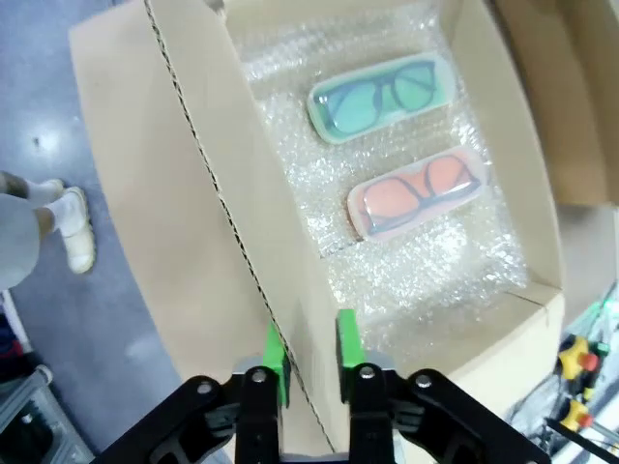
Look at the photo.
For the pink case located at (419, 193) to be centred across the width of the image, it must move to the left.
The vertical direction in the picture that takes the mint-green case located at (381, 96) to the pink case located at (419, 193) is down.
